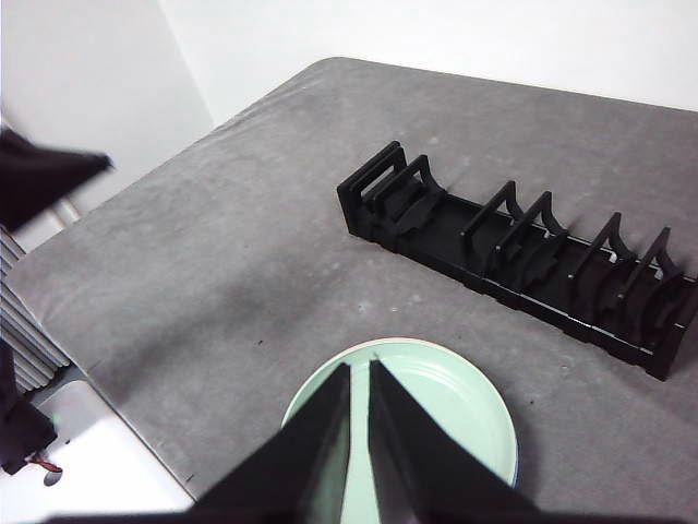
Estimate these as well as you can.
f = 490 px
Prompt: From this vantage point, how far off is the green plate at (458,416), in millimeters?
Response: 453 millimeters from the camera.

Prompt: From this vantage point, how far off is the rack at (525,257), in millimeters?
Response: 549 millimeters from the camera.

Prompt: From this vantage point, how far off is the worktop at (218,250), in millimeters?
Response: 710 millimeters from the camera.

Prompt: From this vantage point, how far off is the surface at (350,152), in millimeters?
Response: 819 millimeters from the camera.

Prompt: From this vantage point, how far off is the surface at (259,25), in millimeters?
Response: 1237 millimeters from the camera.

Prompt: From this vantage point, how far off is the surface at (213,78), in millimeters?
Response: 1550 millimeters from the camera.

